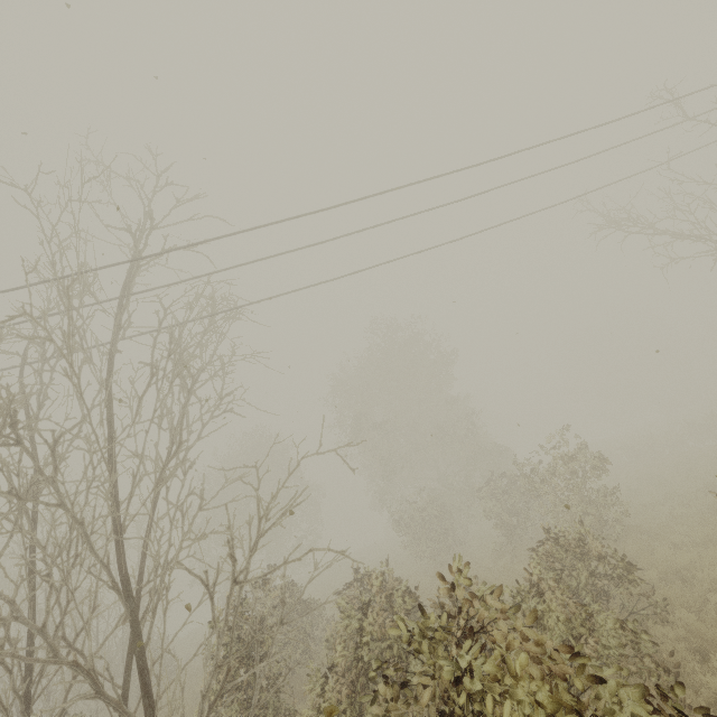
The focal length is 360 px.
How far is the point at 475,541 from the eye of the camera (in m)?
21.0

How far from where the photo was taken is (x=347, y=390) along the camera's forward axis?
3153 cm

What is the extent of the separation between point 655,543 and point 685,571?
238cm

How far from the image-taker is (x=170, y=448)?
8.32 metres

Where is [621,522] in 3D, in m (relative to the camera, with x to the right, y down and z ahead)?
(8.97, 5.60, 12.23)

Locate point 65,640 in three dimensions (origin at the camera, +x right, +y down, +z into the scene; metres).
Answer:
(-4.71, 4.53, 5.76)

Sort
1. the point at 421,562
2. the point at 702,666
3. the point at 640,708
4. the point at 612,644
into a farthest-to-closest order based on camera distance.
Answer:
1. the point at 421,562
2. the point at 702,666
3. the point at 612,644
4. the point at 640,708

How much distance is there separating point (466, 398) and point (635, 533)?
21656 mm

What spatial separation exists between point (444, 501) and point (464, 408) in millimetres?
11429

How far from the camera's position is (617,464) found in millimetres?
27688

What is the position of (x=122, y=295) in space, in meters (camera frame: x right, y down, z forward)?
(-5.83, -1.57, 8.87)

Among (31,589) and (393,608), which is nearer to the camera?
(31,589)

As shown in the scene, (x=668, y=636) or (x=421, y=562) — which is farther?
(x=421, y=562)

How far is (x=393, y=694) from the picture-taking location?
3.65m

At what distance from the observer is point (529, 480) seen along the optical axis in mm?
14031

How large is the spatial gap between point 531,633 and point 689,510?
552 inches

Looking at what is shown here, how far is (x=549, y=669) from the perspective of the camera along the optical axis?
3188 mm

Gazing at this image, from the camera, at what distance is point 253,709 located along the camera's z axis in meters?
5.91

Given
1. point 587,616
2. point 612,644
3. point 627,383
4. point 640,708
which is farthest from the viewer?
point 627,383

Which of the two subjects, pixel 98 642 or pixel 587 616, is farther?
pixel 98 642

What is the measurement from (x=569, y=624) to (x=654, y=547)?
330 inches
